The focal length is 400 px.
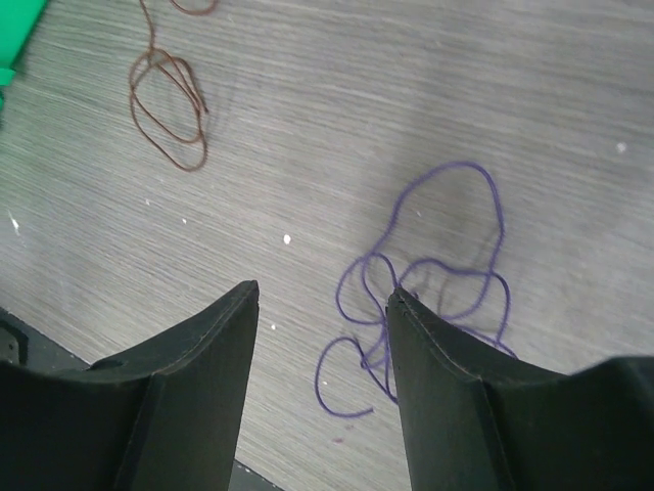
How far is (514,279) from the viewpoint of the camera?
0.650 feet

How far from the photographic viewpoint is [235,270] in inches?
10.48

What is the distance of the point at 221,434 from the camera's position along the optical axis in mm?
101

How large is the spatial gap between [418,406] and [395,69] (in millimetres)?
161

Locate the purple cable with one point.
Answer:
(374, 254)

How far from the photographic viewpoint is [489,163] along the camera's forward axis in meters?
0.190

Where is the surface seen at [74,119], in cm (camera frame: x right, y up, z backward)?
(-18.9, 9.3, -29.3)

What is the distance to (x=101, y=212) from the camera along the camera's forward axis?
0.305 metres

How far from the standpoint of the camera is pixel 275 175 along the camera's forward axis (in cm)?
23.7

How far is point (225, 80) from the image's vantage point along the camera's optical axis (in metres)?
0.236

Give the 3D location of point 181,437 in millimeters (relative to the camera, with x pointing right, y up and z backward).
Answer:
(-27, -36, -74)

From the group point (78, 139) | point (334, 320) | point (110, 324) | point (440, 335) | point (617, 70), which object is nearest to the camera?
point (440, 335)

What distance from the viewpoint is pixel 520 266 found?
0.642 feet

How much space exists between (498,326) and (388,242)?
71 mm

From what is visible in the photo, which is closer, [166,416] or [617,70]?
[166,416]

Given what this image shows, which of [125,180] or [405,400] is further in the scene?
[125,180]

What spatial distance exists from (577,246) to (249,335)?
0.501 ft

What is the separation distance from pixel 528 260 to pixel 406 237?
61 mm
